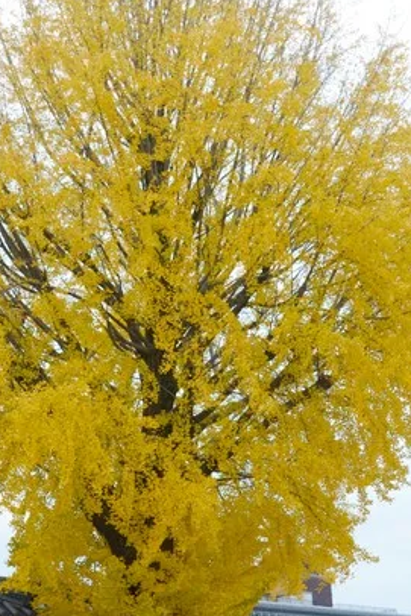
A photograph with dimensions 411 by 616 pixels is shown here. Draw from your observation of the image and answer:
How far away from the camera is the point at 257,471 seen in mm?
11668

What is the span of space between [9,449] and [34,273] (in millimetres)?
2761

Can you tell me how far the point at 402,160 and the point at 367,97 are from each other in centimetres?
141

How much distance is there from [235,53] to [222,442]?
515 centimetres

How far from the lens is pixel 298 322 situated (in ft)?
38.8

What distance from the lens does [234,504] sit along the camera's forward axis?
12.6m

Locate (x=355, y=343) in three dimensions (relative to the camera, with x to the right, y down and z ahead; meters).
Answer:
(1.71, 0.41, 11.26)

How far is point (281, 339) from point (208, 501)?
7.10 ft

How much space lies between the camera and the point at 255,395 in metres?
11.3

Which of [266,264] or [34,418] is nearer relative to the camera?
[34,418]

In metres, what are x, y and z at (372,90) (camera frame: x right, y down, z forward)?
(2.41, -3.15, 14.33)

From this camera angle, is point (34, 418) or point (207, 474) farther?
point (207, 474)

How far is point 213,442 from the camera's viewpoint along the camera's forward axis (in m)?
12.4

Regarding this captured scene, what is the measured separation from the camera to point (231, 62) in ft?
42.9

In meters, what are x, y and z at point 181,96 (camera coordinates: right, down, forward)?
(-0.33, -2.86, 13.22)

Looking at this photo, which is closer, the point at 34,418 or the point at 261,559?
the point at 34,418

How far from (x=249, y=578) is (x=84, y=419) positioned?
3357mm

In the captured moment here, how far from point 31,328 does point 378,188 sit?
16.1 feet

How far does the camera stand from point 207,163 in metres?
13.0

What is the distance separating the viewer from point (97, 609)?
12.2 m

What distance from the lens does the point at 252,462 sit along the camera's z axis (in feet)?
39.1
